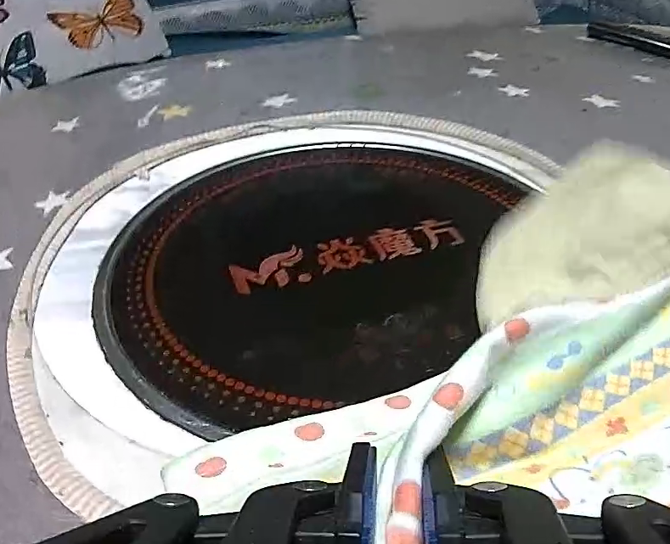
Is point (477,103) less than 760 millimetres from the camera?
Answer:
Yes.
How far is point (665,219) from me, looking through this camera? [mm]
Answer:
Close to 201 millimetres.
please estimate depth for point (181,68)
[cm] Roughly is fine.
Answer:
Around 52 centimetres.
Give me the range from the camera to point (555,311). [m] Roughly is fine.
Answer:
Point (555,311) sits about 0.18 metres away.
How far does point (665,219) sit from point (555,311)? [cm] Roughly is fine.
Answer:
Around 6 centimetres.
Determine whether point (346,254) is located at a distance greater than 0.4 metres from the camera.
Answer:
No.
